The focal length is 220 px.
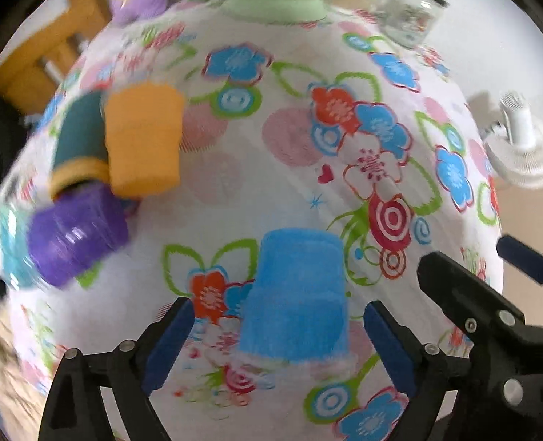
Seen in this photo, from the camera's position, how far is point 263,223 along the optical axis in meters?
0.180

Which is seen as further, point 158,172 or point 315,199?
point 315,199

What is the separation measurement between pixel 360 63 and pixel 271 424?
434 millimetres

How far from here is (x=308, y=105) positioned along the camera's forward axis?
20.7 centimetres

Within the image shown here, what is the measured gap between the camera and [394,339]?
0.070 metres

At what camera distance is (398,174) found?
7.89 inches

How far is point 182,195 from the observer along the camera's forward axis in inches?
7.07

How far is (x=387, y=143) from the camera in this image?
0.678ft

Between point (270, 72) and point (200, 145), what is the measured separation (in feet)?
0.398

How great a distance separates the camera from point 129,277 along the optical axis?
6.37 inches

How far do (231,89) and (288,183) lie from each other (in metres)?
0.123

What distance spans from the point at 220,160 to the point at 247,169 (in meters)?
0.025

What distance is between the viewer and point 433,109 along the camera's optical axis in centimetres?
23.1

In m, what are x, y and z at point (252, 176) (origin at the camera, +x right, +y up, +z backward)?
(-0.016, 0.037, -0.187)

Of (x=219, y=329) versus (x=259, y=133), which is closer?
(x=219, y=329)

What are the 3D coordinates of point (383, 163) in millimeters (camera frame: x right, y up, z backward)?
(113, 60, -201)

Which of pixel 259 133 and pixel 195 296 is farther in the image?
pixel 259 133
